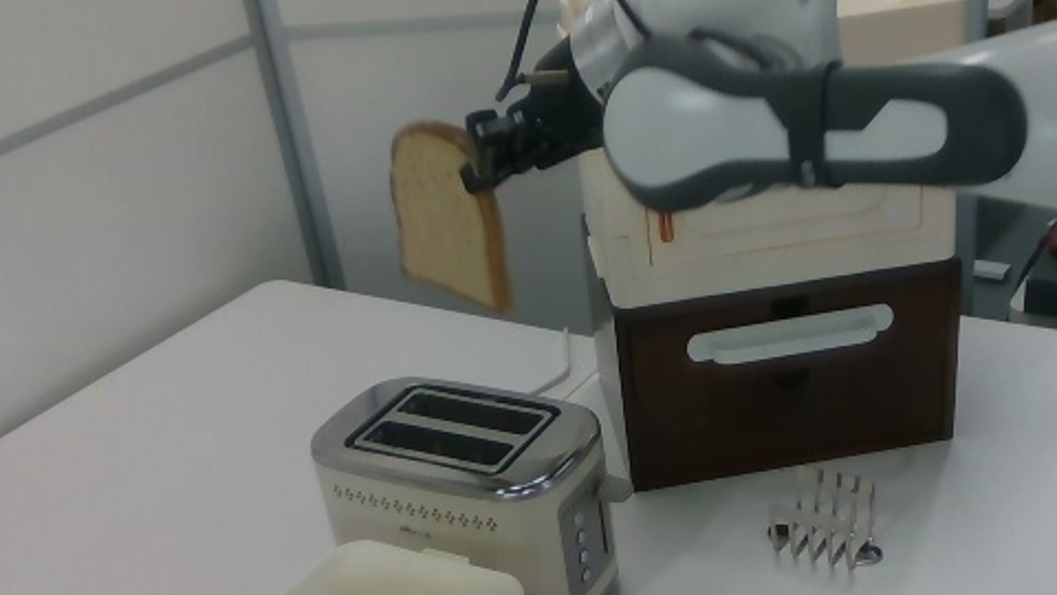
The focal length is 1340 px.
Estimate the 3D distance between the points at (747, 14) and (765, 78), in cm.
11.3
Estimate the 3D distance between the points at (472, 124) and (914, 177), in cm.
38.3
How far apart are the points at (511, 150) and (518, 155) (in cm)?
0.9
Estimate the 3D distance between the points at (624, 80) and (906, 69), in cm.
16.9
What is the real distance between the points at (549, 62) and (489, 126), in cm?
6.3
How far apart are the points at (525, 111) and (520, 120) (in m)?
0.008
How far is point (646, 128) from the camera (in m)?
0.76
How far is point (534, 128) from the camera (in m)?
0.96
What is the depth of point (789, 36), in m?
0.82
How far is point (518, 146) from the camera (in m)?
0.99
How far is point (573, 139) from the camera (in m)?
0.95
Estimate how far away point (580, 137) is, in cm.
95.1
